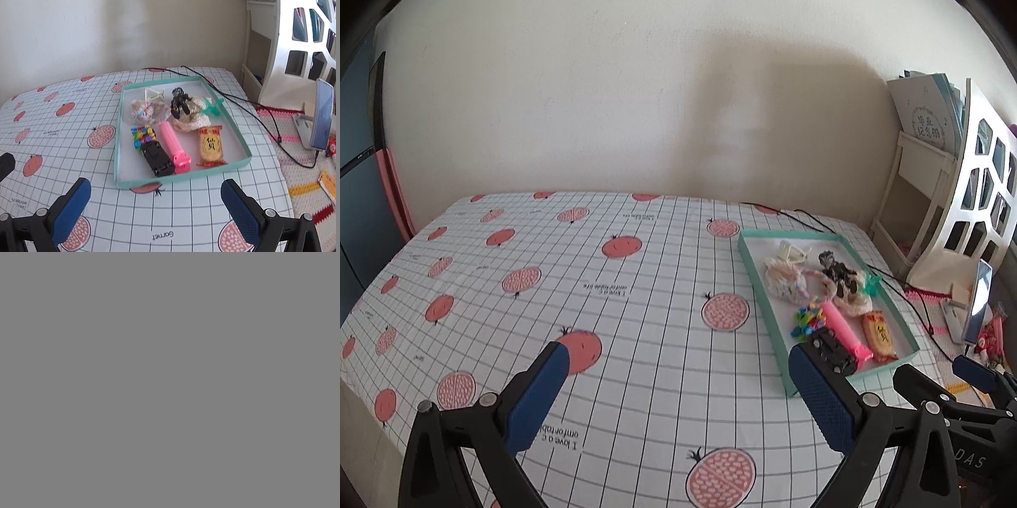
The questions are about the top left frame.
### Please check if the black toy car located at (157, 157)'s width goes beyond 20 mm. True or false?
true

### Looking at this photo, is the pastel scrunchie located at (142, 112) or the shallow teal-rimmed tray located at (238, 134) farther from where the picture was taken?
the pastel scrunchie

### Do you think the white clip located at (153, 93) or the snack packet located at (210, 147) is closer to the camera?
the snack packet

